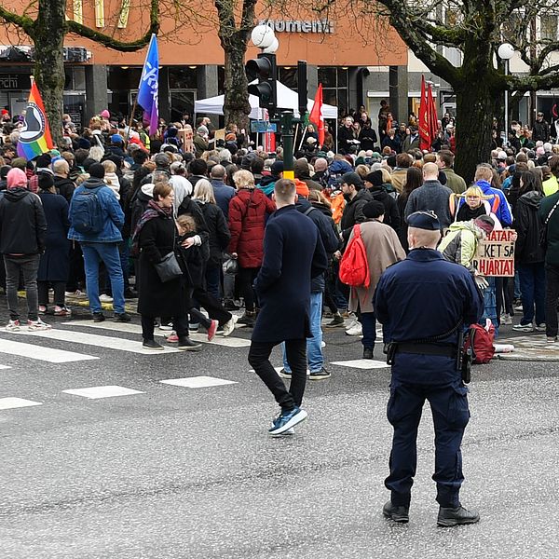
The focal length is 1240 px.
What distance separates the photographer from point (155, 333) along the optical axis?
1495 centimetres

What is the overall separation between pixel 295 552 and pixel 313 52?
44.9 m

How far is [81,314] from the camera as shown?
53.7 feet

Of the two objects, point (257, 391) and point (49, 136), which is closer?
point (257, 391)

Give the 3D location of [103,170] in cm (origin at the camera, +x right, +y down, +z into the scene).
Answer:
(-224, -140, 1579)

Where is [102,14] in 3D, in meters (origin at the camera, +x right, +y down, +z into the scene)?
(-6.13, -9.20, 43.00)

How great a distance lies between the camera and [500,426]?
9.58 metres

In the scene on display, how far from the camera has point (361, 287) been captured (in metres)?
13.0

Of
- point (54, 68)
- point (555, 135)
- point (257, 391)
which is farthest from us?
point (555, 135)

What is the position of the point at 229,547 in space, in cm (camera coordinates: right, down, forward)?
(-27, 143, 659)

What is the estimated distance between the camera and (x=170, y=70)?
155 feet

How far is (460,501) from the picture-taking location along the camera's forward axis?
293 inches

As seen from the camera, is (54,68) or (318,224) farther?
(54,68)

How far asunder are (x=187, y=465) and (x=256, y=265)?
656 centimetres

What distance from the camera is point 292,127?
15602mm

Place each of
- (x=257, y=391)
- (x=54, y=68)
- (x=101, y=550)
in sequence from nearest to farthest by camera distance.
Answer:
(x=101, y=550)
(x=257, y=391)
(x=54, y=68)

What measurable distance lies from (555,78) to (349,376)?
1120cm

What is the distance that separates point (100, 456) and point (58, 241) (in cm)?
782

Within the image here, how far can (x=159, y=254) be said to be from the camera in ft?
43.3

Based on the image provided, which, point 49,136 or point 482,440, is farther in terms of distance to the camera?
point 49,136

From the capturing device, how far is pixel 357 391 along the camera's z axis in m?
11.2

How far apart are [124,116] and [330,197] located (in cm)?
3008

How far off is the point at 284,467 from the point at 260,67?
335 inches
